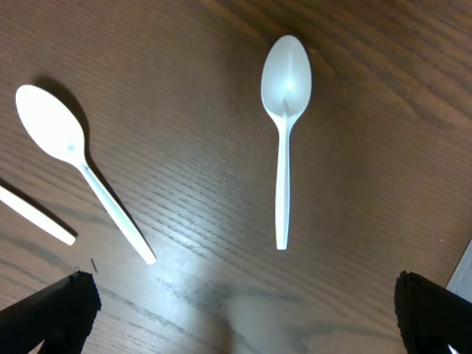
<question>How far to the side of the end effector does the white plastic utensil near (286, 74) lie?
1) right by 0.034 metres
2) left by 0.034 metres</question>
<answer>1</answer>
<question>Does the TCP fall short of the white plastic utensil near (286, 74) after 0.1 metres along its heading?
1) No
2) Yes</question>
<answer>2</answer>
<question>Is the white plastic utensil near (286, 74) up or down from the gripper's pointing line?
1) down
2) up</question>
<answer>2</answer>
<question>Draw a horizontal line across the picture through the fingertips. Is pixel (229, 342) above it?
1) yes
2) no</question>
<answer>2</answer>
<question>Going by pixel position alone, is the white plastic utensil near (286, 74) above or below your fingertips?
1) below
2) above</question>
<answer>2</answer>
